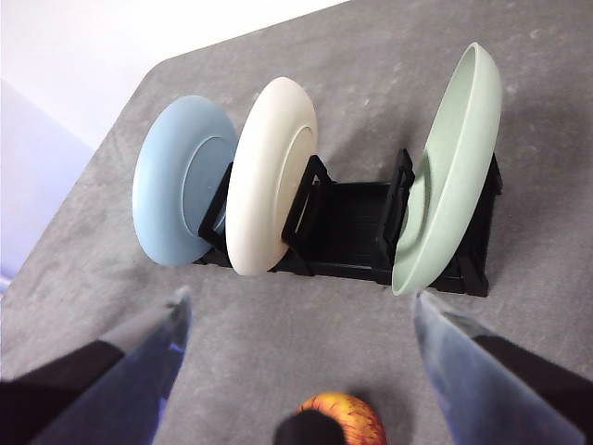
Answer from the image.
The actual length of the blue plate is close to 0.184 metres.
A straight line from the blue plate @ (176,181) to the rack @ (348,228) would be 0.190 metres long.
